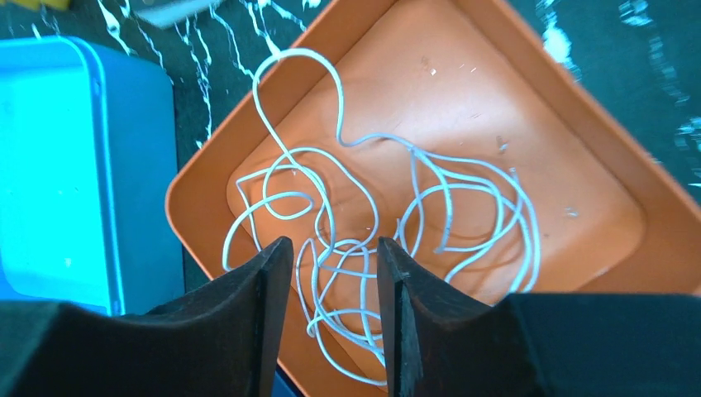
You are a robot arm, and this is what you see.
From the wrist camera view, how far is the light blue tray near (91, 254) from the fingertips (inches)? 9.3
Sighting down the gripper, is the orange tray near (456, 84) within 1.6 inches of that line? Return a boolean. False
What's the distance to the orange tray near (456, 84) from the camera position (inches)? 7.6
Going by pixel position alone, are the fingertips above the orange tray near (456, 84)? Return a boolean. False
